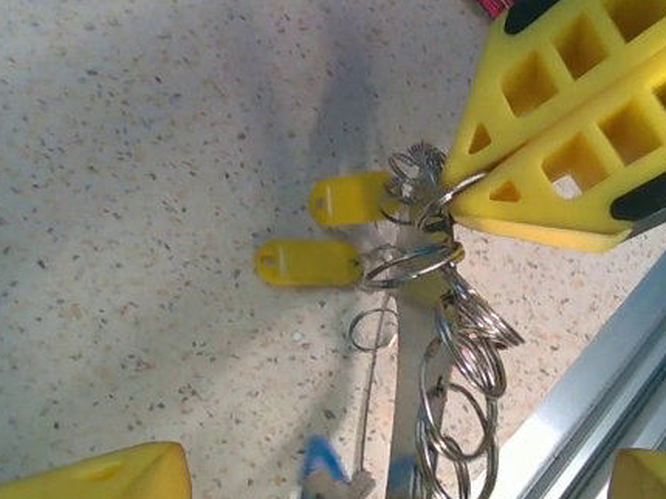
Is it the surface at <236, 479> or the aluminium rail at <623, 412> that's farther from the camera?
the aluminium rail at <623, 412>
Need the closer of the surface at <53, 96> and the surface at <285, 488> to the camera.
the surface at <285, 488>
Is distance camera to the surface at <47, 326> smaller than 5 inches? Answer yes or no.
no
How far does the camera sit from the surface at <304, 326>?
10.5 inches
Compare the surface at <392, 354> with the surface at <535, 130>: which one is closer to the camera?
the surface at <535, 130>
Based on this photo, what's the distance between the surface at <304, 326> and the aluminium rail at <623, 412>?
6.3 inches
